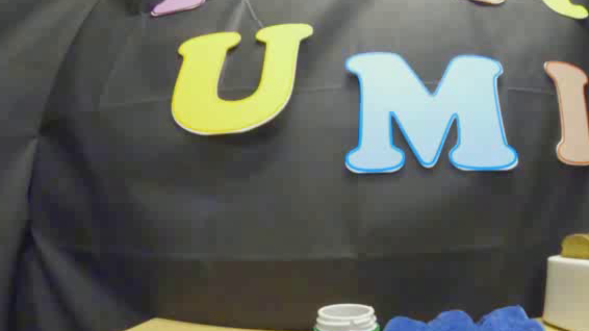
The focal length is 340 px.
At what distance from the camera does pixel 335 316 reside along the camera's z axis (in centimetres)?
18.6

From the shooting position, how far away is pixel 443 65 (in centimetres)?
71.2

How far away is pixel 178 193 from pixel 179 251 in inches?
5.99

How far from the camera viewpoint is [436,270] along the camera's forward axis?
609 millimetres

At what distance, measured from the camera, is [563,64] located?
65.9 centimetres

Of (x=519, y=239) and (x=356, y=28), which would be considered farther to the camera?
(x=356, y=28)

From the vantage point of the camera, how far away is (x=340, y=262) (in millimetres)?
651

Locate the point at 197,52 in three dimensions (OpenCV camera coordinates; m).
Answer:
(-0.279, -0.349, 0.840)

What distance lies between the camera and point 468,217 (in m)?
0.619

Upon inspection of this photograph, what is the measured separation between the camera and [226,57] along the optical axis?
822 millimetres

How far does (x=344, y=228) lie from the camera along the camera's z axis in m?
0.665

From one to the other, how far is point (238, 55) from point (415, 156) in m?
0.526

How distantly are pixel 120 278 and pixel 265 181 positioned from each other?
0.501 metres

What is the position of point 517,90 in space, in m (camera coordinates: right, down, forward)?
(0.527, -0.234, 0.667)

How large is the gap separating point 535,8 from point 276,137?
2.911 ft

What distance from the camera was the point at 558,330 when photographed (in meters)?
0.435

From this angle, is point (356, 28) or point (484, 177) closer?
point (484, 177)

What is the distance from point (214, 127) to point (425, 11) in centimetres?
63.1

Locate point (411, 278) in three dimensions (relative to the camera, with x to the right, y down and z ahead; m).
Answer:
(0.235, 0.263, 0.615)

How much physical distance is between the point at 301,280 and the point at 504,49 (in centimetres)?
82.0

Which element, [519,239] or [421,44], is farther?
[421,44]
